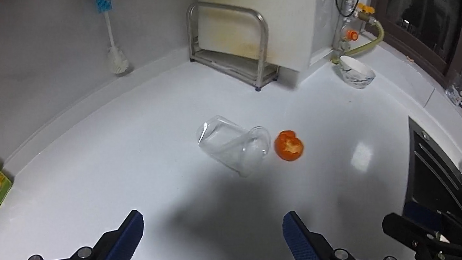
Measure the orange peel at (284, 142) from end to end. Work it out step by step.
Physical span ~ 4.6 cm
Edge pixels: (278, 133), (297, 159)
Apparent span = sqrt((297 - 278)**2 + (159 - 133)**2) = 32 px
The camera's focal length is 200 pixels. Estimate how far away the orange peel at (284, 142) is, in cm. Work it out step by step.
Distance = focal length * physical span / apparent span = 200 * 4.6 / 32 = 28.7 cm
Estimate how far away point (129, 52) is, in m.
0.355
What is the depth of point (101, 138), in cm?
31.9
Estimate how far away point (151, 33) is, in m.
0.358
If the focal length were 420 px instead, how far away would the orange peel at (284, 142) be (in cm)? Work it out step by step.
Distance = focal length * physical span / apparent span = 420 * 4.6 / 32 = 60.4 cm
